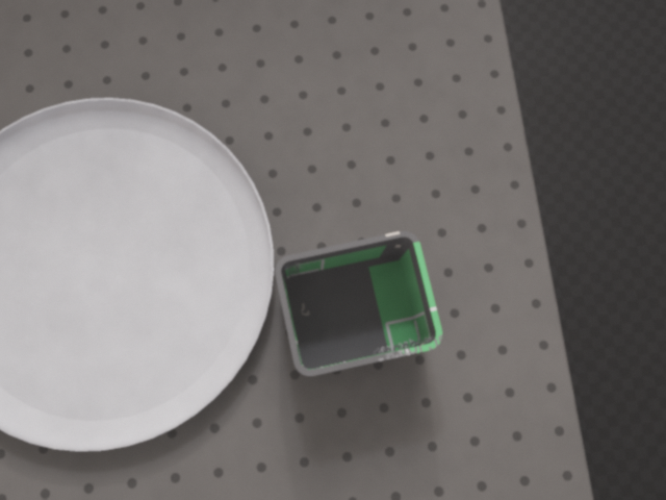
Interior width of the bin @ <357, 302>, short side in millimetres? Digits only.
69

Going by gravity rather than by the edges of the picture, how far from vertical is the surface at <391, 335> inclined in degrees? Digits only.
90

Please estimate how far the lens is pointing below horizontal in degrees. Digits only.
79

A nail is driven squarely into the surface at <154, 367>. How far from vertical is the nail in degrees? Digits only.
0

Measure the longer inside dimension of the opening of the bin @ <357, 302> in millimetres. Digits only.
86

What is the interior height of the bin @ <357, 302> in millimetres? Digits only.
68

